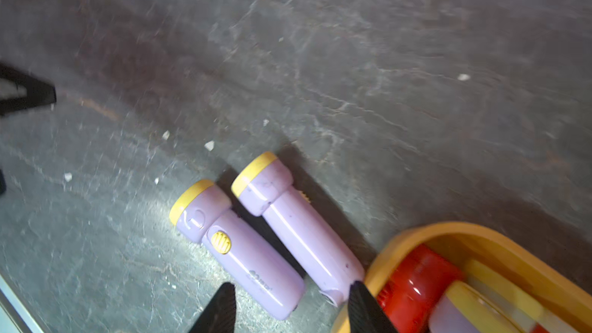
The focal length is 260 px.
Q1. Gripper needs to go left or right to reach the lilac flashlight at [202, 215]? Tell me briefly.
A1. It's left for the lilac flashlight at [202, 215].

Q2. Along the direction of approach, how far does the lilac flashlight at [202, 215] lie ahead of the tips? Tell me briefly.
A2. Roughly 3.7 in ahead of the tips.

Q3. How far is the yellow button at [220, 239] from my fingertips? Tell me briefly.
A3. Approximately 4.6 in.

Q4. What about the orange tray at [479, 248], within 3 in of the jaw tips?
A4. nope

